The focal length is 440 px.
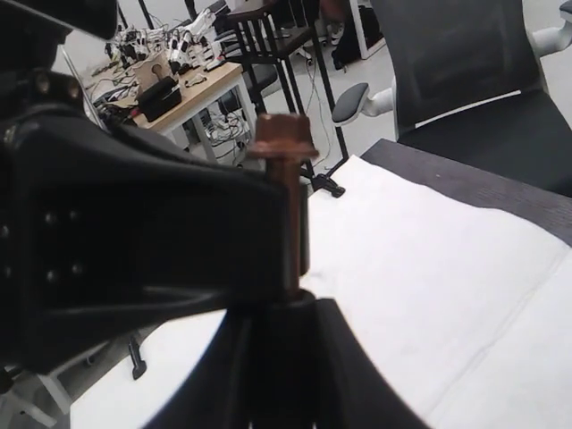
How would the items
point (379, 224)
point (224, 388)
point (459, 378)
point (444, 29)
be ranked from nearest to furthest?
point (224, 388) < point (459, 378) < point (379, 224) < point (444, 29)

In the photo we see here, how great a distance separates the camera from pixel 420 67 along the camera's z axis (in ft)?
3.96

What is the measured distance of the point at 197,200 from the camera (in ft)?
0.34

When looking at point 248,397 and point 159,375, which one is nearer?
point 248,397

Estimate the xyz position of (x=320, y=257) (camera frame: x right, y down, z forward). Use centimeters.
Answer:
(3.4, 7.9, 55.2)

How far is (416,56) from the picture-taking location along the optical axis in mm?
1199

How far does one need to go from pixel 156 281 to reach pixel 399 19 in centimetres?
121.3

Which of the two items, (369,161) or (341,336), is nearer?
(341,336)

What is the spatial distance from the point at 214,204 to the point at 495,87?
126.5cm

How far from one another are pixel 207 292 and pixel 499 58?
126.2cm

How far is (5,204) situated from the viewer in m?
0.10

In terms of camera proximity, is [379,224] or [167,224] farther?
[379,224]

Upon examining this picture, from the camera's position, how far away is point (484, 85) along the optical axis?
1197mm

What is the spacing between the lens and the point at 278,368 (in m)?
0.10

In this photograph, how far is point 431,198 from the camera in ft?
1.79

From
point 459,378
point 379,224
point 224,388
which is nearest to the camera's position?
point 224,388

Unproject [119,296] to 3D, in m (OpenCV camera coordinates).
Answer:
(-0.042, 0.025, 0.109)

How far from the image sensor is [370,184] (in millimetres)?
618

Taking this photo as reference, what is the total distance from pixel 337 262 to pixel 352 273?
31mm

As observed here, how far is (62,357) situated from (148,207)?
0.04m

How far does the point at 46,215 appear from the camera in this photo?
105 millimetres

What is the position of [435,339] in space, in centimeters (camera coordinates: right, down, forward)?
(13.0, 13.2, 40.5)

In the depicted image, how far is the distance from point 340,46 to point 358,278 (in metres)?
3.24
